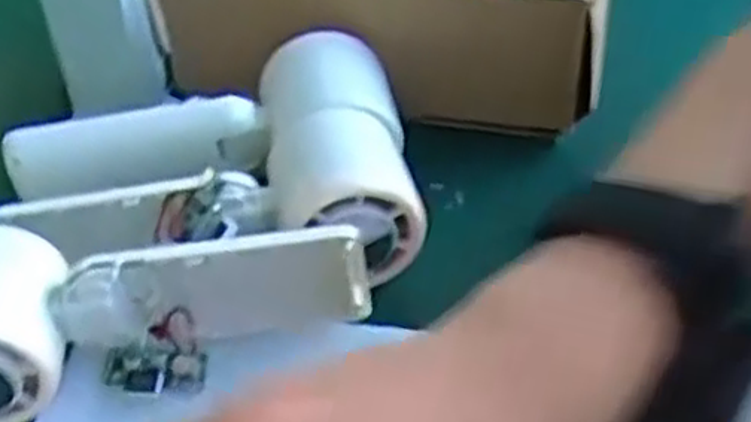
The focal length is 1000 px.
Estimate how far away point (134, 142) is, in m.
0.42
